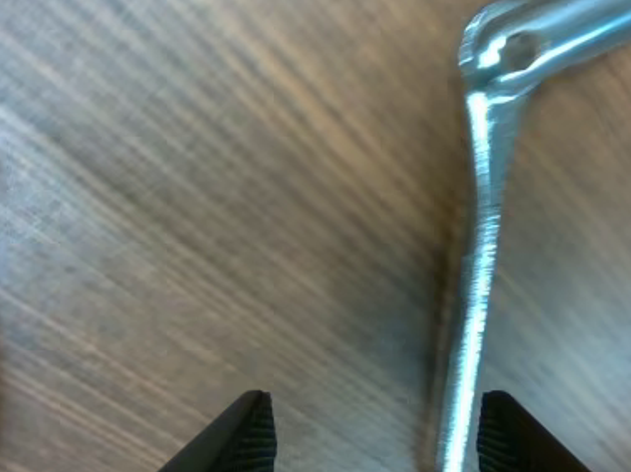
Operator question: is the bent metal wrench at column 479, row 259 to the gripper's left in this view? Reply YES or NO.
NO
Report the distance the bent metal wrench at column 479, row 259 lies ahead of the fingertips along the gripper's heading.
34 millimeters
